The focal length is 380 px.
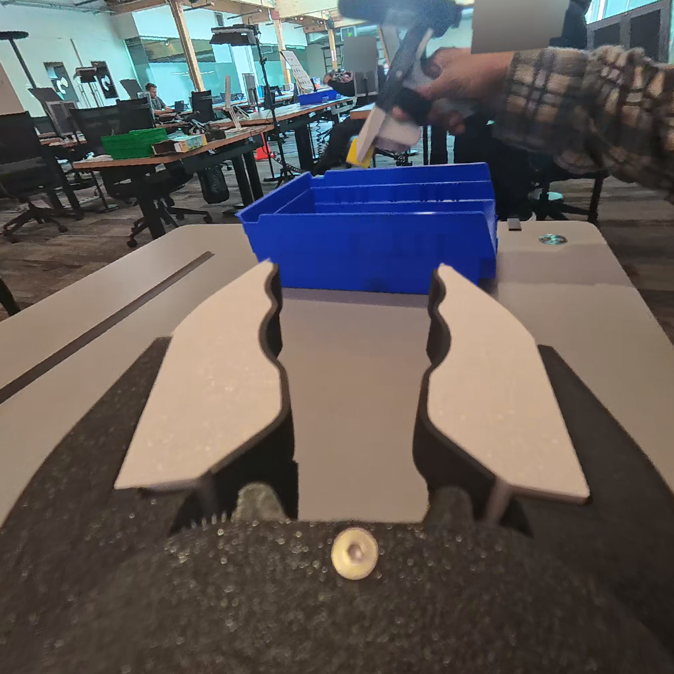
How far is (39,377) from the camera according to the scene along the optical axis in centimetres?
40.5

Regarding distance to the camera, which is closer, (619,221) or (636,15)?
(636,15)

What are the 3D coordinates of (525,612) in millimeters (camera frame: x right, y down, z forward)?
(23, 32, 47)

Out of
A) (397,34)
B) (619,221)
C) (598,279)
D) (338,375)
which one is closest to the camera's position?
(338,375)

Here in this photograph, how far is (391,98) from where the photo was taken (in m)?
0.349

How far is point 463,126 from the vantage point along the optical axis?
38.8cm

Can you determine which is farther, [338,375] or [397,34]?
[397,34]

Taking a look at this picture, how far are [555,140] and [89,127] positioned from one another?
3527 millimetres

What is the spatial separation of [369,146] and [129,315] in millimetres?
358

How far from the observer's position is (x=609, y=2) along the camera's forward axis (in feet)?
13.468

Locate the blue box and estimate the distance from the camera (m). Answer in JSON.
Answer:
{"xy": [371, 245], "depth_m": 0.401}

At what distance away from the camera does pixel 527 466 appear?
0.216 feet

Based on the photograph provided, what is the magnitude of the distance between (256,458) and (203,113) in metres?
5.705

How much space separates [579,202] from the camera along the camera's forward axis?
2.535 meters

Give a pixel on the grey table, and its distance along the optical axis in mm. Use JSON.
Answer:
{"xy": [348, 380], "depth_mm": 331}

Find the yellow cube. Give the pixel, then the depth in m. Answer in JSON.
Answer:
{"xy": [352, 154], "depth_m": 0.392}

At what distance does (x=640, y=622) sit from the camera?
50 mm

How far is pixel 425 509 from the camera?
0.232 metres

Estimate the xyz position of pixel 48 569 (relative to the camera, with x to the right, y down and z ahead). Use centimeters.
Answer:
(-3.8, 3.0, 5.7)

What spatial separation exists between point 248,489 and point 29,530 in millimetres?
31

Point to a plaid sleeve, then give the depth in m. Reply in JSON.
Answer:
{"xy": [637, 119], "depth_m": 0.314}
